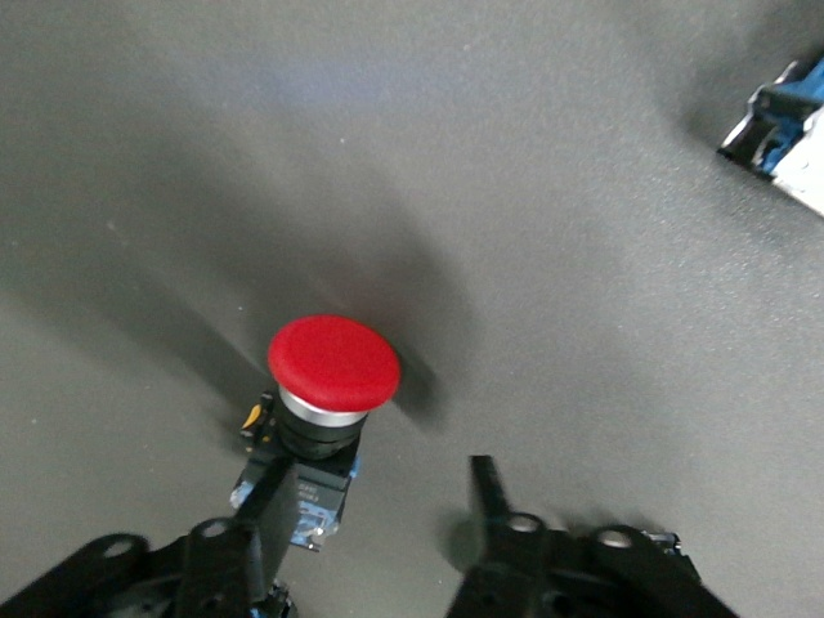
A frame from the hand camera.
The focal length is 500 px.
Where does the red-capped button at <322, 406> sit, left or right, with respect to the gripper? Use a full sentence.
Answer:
In this image, the red-capped button at <322, 406> sits on the gripper's left.
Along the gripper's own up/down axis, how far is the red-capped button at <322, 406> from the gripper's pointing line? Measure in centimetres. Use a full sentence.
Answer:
In the gripper's frame, the red-capped button at <322, 406> sits relative to its pointing line, up or down, at 4.0 cm up.
